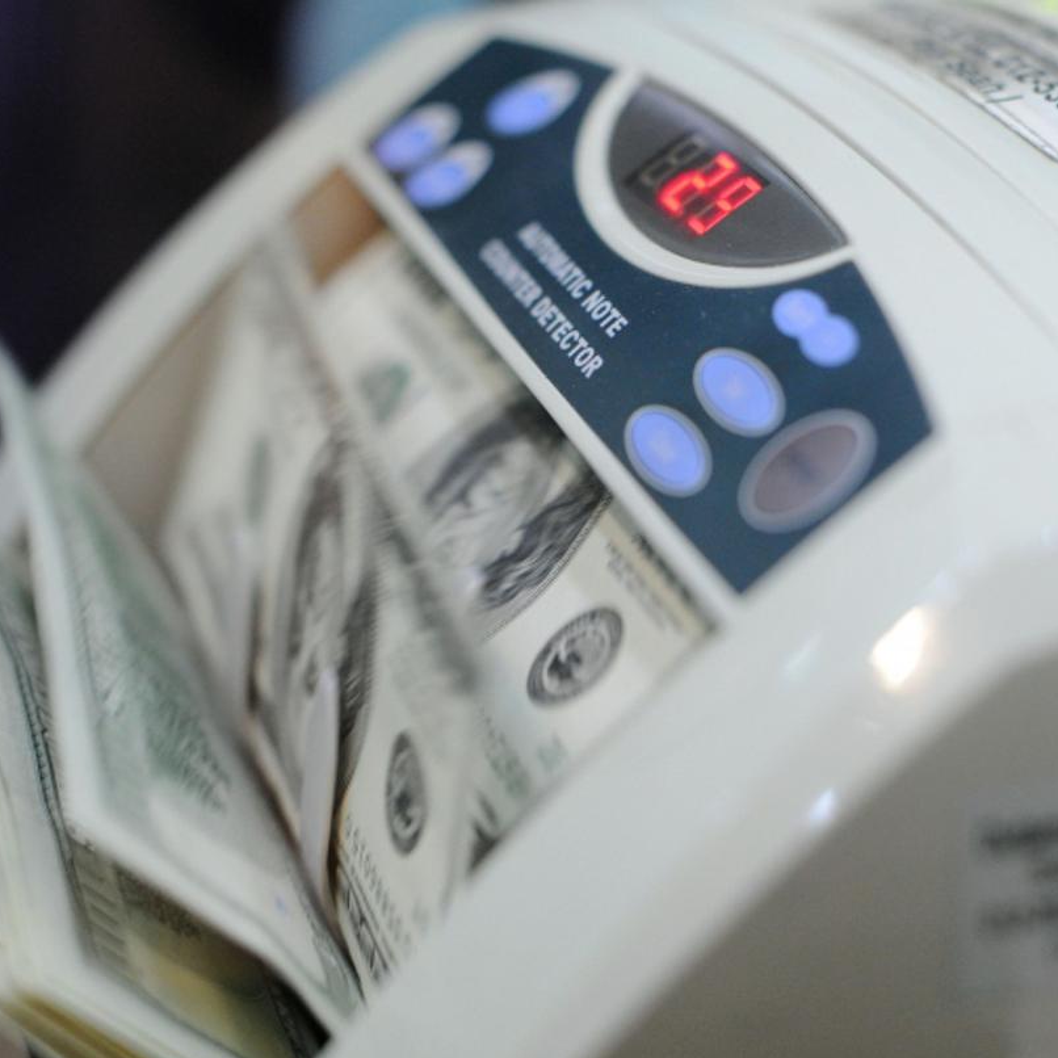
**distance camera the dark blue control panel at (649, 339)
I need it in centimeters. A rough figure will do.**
roughly 38 cm

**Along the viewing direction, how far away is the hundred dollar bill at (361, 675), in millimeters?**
roughly 395 mm

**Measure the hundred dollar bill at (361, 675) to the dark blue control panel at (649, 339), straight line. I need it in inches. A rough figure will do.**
roughly 3 in

